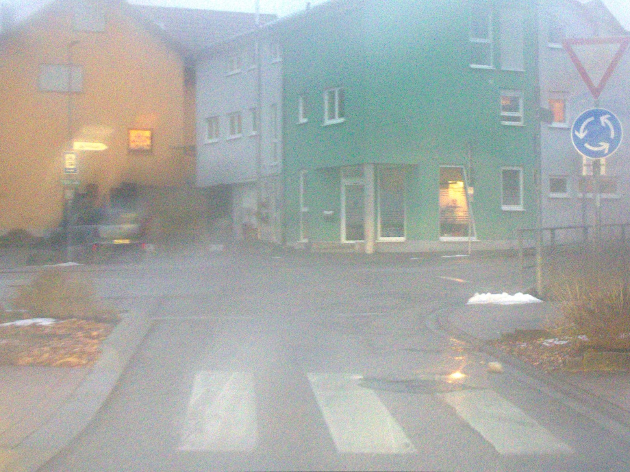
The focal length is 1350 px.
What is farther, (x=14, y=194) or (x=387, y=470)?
(x=14, y=194)

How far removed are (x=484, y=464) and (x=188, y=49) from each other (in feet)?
177

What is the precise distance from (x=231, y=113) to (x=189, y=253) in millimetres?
10484

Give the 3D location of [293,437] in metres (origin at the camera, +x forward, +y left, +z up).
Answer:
(9.16, 0.15, -1.36)

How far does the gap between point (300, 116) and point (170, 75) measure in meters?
14.3

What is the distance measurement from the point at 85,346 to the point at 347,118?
106ft

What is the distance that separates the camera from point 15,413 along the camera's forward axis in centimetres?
964

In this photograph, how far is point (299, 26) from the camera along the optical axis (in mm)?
46911

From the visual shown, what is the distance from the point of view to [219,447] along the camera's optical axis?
8.66 meters

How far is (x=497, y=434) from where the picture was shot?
9.31 meters

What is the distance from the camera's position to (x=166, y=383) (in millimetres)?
11509

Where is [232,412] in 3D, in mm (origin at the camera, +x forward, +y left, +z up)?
(9951, 611, -1291)

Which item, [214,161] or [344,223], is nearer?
[344,223]

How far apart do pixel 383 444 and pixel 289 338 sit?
7.07m

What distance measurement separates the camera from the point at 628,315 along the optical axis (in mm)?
13236

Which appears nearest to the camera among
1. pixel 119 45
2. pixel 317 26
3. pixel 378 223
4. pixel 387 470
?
pixel 387 470

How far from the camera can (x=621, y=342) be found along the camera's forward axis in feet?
43.5

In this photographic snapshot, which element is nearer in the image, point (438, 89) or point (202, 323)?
point (202, 323)

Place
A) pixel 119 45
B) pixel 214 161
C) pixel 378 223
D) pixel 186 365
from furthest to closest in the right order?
pixel 119 45, pixel 214 161, pixel 378 223, pixel 186 365

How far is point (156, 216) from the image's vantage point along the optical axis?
4602 centimetres

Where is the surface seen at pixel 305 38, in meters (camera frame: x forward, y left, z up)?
(46.93, 0.32, 6.84)

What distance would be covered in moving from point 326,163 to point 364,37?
15.8 feet

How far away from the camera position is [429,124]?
43.8m
